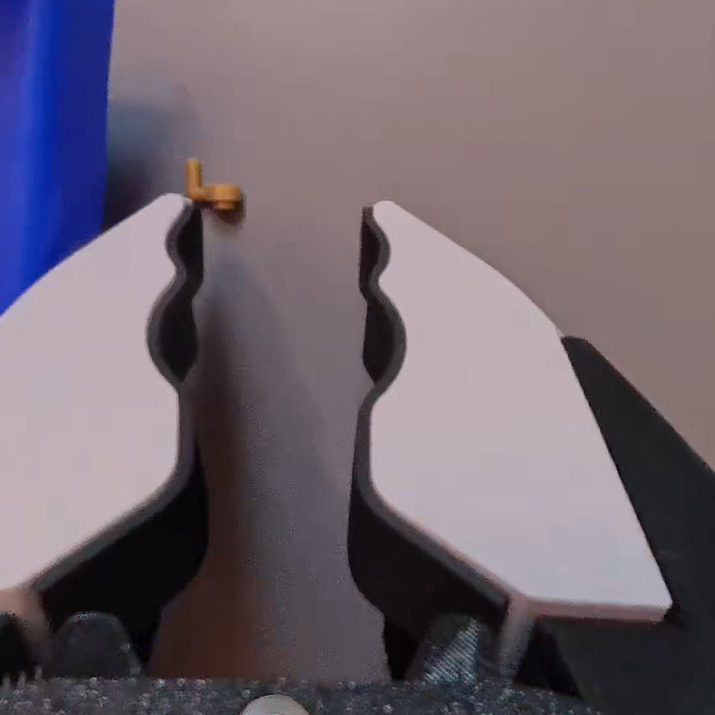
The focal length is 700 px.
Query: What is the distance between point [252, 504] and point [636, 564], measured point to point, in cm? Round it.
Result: 11 centimeters
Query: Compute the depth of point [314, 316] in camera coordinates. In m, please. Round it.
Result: 0.16 meters
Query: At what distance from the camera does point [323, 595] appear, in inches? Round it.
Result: 7 inches
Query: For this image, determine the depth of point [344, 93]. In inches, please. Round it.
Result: 6 inches
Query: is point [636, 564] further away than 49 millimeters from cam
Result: Yes
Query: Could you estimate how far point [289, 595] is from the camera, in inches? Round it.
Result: 7 inches
